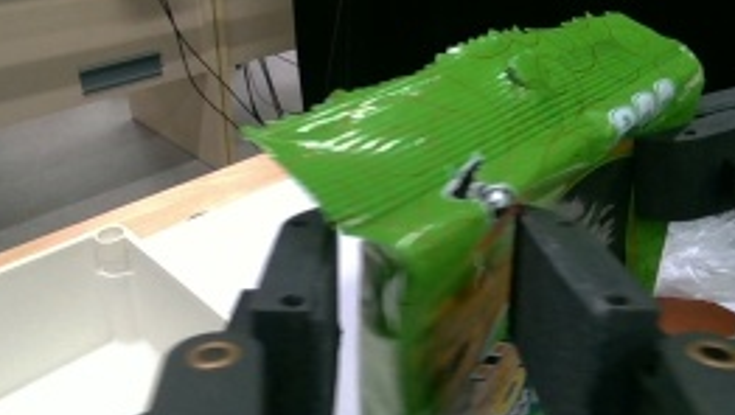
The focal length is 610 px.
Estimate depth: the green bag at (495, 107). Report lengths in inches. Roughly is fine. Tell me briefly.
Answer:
5 inches or so.
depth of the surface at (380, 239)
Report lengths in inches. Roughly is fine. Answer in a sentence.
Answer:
The surface at (380, 239) sits about 3 inches away.
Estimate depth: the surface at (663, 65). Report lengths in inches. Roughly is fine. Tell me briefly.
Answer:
Roughly 6 inches.
